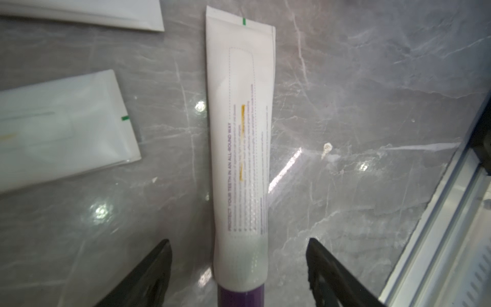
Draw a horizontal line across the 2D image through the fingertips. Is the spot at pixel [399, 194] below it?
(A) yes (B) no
(B) no
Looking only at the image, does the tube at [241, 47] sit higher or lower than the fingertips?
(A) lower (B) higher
(B) higher
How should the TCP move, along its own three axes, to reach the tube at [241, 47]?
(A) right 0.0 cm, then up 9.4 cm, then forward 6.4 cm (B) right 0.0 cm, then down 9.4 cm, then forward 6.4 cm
(A) right 0.0 cm, then up 9.4 cm, then forward 6.4 cm
